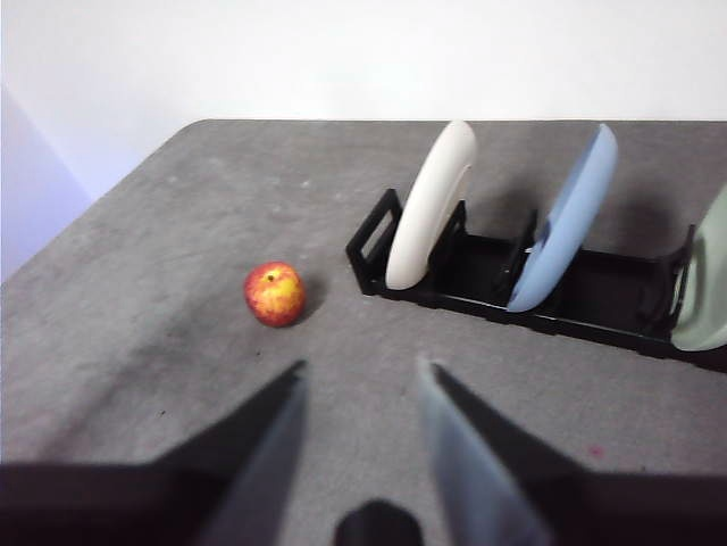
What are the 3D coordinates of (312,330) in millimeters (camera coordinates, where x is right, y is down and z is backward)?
(-72, 71, -615)

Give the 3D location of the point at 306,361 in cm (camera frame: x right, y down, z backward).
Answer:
(-7.6, 10.2, -58.4)

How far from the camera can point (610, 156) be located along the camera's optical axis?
1.384 ft

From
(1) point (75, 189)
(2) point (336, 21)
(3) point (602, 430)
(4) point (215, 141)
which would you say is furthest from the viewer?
(1) point (75, 189)

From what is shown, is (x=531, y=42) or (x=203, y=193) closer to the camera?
(x=531, y=42)

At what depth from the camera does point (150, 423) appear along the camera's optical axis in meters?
0.578

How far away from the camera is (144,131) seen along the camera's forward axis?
4.175ft

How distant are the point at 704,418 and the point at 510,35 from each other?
0.553m

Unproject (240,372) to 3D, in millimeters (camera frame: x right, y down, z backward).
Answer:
(-154, 118, -597)

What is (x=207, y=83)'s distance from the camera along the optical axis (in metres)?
1.060

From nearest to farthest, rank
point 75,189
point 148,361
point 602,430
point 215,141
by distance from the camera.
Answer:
point 602,430 → point 148,361 → point 215,141 → point 75,189

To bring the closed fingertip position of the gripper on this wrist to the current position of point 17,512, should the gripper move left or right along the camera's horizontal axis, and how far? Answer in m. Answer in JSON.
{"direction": "left", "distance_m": 0.036}

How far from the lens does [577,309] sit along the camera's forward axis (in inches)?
21.05

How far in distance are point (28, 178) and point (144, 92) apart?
55.4cm

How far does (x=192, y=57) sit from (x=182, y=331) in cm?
62.9

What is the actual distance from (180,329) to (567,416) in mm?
479

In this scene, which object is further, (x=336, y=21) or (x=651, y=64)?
(x=336, y=21)

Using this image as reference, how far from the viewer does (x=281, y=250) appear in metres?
0.736

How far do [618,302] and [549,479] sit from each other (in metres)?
0.517

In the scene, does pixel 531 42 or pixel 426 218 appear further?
pixel 531 42

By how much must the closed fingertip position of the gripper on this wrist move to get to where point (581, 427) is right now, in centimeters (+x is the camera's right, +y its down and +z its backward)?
(18.4, 11.2, -32.2)

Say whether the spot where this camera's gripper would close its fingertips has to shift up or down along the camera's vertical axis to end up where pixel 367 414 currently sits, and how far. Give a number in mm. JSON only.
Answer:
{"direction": "down", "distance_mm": 118}

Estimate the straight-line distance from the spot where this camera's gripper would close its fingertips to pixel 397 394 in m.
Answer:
0.405

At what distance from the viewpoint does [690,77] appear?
26.37 inches

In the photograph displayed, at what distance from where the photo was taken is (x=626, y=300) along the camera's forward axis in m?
0.528

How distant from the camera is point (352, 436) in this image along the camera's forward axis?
0.504 m

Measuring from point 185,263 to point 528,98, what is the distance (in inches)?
22.75
